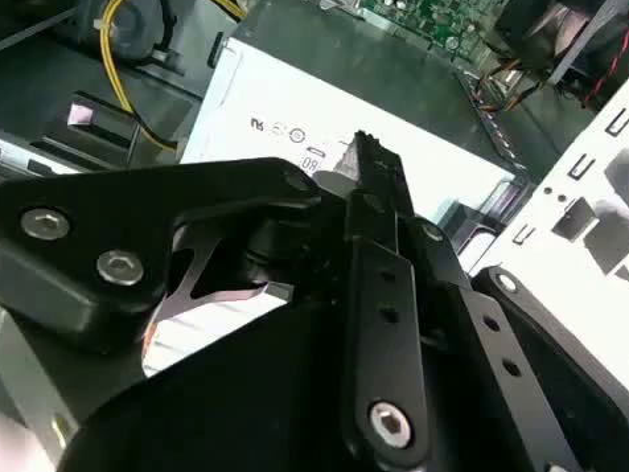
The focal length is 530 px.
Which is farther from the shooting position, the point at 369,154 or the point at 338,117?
the point at 338,117

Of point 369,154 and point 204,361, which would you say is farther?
point 369,154

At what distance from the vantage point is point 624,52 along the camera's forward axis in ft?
0.612

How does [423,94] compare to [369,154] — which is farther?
[423,94]

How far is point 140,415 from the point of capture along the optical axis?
0.211 ft

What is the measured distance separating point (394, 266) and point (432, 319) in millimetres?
15

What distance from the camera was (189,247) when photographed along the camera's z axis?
9.8 centimetres

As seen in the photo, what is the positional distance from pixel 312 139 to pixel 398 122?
0.037m

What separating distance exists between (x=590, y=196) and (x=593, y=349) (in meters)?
0.185

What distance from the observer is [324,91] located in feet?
0.681

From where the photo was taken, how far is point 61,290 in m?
0.071

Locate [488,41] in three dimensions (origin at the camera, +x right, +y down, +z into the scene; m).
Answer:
(0.105, -0.117, 0.304)

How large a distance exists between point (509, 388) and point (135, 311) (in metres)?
0.055

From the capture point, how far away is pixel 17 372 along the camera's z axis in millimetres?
79

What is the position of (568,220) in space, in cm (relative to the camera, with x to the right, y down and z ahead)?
(19.0, -1.2, 38.4)

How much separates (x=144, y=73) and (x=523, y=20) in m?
0.248

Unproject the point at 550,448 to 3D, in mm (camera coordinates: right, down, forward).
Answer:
(31, 28, 70)

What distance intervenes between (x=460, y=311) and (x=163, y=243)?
0.172 feet

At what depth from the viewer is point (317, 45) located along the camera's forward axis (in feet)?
0.784

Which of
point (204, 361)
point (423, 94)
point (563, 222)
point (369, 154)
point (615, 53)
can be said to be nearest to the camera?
point (204, 361)

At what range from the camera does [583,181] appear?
0.207 metres

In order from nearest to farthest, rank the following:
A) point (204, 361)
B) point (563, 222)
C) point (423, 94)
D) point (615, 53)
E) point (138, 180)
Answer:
point (204, 361) → point (138, 180) → point (615, 53) → point (423, 94) → point (563, 222)

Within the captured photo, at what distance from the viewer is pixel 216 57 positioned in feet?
1.158
